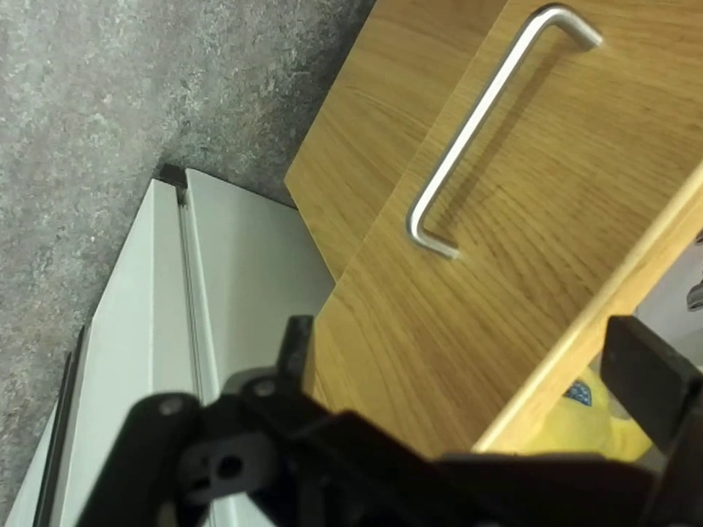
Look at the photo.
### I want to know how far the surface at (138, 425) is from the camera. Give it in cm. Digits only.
10.2

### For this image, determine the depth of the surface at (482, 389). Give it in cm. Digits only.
20.3

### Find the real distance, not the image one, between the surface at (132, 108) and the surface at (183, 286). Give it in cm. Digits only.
43.5

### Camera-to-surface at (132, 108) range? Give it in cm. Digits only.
87.3

